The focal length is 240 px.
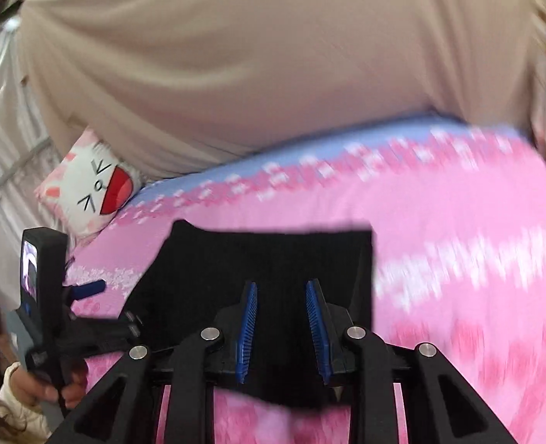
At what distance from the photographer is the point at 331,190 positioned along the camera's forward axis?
0.402m

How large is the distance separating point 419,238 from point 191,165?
0.646 metres

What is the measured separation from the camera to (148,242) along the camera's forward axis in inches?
19.49

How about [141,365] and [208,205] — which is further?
[208,205]

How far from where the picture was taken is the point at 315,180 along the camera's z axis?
450 millimetres

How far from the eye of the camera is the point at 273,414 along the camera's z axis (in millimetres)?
157

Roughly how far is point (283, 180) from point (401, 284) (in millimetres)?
335

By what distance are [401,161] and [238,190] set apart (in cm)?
34.9

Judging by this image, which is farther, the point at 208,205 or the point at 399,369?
the point at 208,205

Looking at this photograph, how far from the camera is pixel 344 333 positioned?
0.251 feet

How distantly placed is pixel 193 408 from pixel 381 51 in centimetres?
51.3

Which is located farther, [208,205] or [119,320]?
[208,205]

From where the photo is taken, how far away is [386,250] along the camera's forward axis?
0.854ft

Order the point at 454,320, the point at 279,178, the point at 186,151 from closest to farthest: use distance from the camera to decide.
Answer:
1. the point at 454,320
2. the point at 279,178
3. the point at 186,151

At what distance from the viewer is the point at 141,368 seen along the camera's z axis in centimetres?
5.8

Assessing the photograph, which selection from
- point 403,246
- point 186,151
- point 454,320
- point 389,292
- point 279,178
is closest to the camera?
point 454,320

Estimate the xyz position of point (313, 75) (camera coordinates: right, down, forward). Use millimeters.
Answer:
(76, -279, 390)

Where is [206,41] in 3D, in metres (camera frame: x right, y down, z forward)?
(-0.133, -0.357, 0.362)

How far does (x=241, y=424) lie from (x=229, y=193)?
1.516 ft

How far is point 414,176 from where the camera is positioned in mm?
348

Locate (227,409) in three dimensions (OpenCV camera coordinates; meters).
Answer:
(-0.044, 0.173, 0.169)

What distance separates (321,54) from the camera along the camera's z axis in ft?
1.161

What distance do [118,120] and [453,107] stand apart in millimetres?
909
